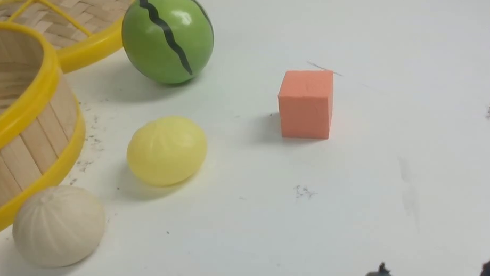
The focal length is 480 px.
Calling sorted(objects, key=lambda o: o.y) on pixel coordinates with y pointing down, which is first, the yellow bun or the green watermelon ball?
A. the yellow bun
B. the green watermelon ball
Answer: B
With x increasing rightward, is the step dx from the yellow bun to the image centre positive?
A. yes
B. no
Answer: A
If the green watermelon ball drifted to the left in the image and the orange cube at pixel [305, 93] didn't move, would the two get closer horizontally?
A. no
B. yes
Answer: A
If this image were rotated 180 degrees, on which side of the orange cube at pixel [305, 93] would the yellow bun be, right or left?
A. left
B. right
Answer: B
